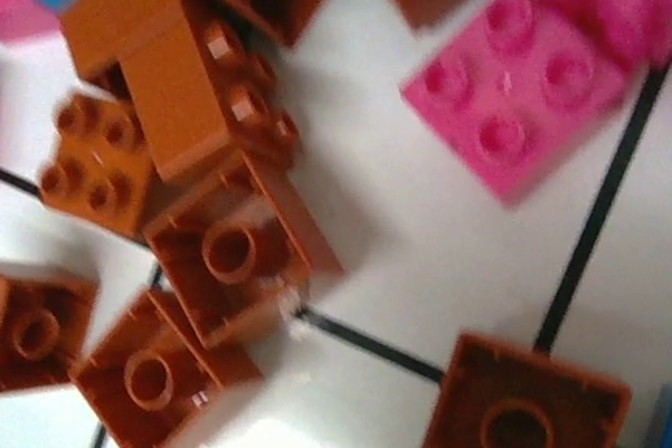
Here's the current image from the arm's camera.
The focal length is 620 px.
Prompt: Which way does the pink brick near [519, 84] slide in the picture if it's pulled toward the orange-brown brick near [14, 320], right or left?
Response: left

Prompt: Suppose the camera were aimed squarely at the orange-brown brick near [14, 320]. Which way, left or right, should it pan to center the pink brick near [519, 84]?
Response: right

